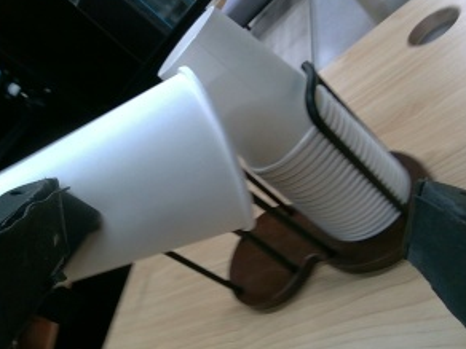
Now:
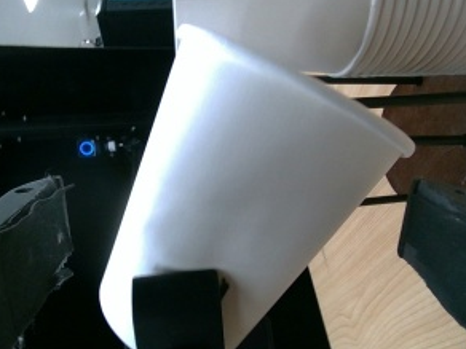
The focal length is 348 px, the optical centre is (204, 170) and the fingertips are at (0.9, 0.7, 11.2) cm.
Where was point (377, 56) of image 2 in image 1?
[281, 175]
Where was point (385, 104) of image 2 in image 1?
[266, 209]
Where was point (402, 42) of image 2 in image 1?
[300, 178]
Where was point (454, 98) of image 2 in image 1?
[304, 236]
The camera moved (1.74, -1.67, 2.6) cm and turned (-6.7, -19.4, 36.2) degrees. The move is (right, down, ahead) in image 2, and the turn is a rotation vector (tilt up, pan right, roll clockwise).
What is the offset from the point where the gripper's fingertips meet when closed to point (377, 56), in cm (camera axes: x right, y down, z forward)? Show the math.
In image 1: (281, 175)
Lens distortion: small, but the point shifts too little to triangulate reliably
Depth ≈ 17.2 cm
Right of the camera = (x − centre x) × depth ÷ focal length = (377 − 204) × 17.2 ÷ 348 = 8.6 cm
Down from the camera = (y − centre y) × depth ÷ focal length = (56 − 170) × 17.2 ÷ 348 = -5.6 cm
Offset = (right, down, depth) − fingertips = (8.6, -5.6, 17.2) − (0.9, 0.7, 11.2) = (7.7, -6.3, 6.0) cm
Would closing now pinch that exact spot? no
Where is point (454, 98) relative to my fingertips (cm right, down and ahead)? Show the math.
In image 1: (304, 236)
Lens distortion: small
Without the rotation = (304, 236) rotated by (6.7, 19.4, -36.2) degrees = (454, 80)
Disparity in y = 80 − 98 = -18 px
Pixels from centre = 80 − 170 = -90 px
Depth = (focal length × move down − pixels from centre × move ahead) ÷ disparity = (348 × (-1.67) − (-90) × 2.6) ÷ (-18) = (-581.16 − (-234)) ÷ (-18) = -347.16 ÷ (-18) = 19.3 cm
Right of the camera ≈ 14.0 cm
Down from the camera ≈ -4.1 cm
Offset = (right, down, depth) − fingertips = (14.0, -4.1, 19.3) − (0.9, 0.7, 11.2) = (13.1, -4.8, 8.1) cm
Would closing now pinch that exact spot? no
